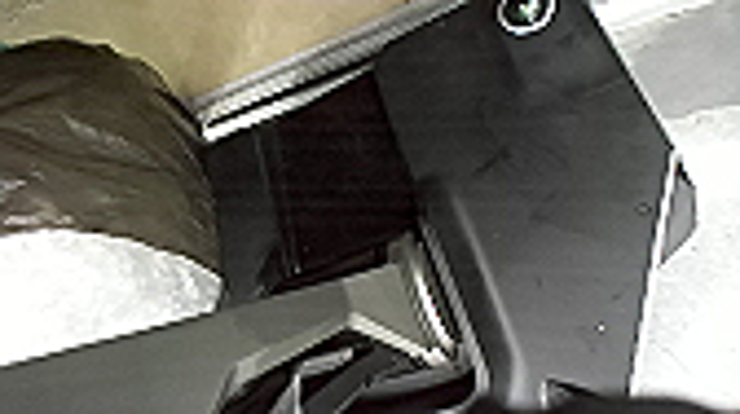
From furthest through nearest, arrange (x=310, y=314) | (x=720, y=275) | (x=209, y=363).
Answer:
(x=720, y=275)
(x=310, y=314)
(x=209, y=363)

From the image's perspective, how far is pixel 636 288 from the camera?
13.35 inches

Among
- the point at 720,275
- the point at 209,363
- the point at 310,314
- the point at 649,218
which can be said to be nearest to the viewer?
the point at 209,363

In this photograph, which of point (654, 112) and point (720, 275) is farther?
point (720, 275)

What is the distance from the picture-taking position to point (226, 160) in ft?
1.930

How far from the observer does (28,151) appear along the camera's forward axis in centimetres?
30.3

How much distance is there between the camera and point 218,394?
13.1 cm

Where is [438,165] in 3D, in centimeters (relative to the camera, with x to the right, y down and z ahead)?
(7.5, -4.6, 43.0)

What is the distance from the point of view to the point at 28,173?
11.41 inches

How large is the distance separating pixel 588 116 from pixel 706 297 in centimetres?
37.4

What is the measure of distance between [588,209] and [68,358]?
386 millimetres

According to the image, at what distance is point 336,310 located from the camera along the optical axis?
24.4 centimetres

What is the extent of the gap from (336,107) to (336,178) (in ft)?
0.310

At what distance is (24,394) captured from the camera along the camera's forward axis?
0.103 metres

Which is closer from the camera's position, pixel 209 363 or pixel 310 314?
pixel 209 363

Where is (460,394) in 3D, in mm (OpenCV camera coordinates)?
(80, 164, 347)

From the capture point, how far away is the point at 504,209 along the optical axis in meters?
0.394

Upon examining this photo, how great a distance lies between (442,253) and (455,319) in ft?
0.206

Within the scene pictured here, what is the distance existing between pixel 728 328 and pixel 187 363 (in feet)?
2.252

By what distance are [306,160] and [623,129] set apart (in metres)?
0.355

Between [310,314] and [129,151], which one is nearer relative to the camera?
[310,314]

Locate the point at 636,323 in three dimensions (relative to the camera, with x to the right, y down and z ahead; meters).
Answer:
(0.226, 0.099, 0.335)

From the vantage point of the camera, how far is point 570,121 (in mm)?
384
